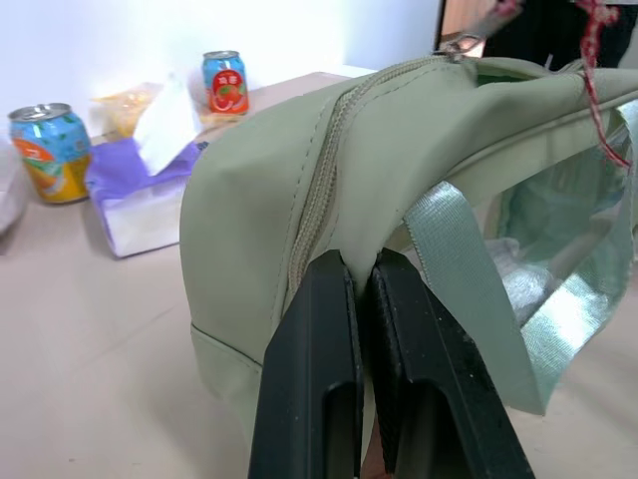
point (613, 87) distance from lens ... 0.137 m
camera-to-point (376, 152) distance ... 0.097 m
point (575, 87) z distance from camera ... 0.128 m
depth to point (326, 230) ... 0.101 m
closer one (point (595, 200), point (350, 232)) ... point (350, 232)
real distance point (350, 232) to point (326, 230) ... 0.011 m
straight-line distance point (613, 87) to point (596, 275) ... 0.078 m
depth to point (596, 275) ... 0.168 m
